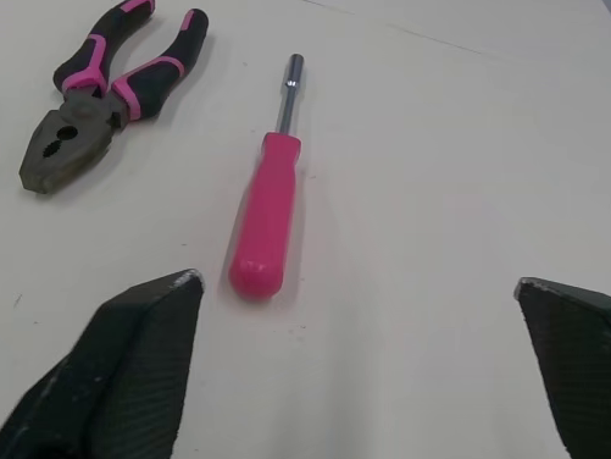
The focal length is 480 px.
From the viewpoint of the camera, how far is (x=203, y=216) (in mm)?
203

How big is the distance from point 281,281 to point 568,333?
109 mm

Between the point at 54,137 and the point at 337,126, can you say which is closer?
the point at 54,137

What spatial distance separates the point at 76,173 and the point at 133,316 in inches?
5.99

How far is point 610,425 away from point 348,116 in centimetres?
22.3

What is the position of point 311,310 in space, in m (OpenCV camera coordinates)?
(0.002, 0.032, 0.186)

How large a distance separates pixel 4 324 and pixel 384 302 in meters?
0.137

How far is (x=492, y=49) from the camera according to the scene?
37.4 cm

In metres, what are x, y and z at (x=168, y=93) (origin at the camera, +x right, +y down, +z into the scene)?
(-0.065, -0.065, 0.233)

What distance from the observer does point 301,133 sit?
9.88 inches

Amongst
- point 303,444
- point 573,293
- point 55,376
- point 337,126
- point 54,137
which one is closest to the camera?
point 55,376

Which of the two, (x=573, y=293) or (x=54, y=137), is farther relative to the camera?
(x=54, y=137)

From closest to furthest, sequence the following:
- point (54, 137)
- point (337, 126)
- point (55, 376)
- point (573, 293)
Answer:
1. point (55, 376)
2. point (573, 293)
3. point (54, 137)
4. point (337, 126)

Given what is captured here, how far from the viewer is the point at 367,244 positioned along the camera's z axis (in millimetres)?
213

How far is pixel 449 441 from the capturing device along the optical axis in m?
0.162

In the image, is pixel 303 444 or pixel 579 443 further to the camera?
pixel 303 444

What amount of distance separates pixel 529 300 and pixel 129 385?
77 mm

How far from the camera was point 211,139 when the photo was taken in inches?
9.18

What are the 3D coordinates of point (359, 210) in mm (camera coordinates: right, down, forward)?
(26, -9, 226)

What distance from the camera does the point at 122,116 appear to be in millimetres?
214

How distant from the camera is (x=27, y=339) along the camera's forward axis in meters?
0.156

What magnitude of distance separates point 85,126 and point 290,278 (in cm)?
10.6

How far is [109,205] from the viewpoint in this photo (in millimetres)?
196
